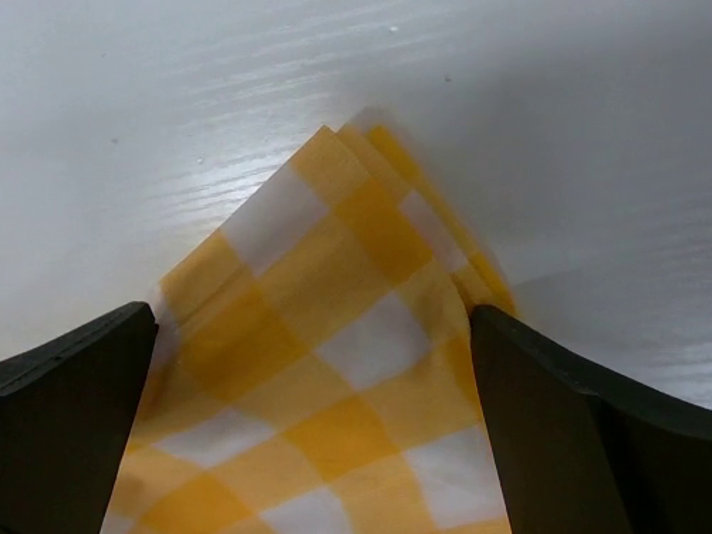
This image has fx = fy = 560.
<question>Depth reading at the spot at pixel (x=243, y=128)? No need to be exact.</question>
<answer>Around 150 millimetres.</answer>
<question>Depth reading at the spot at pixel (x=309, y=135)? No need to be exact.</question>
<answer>Around 145 millimetres.</answer>
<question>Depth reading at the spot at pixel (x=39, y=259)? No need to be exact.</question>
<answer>Around 183 millimetres.</answer>
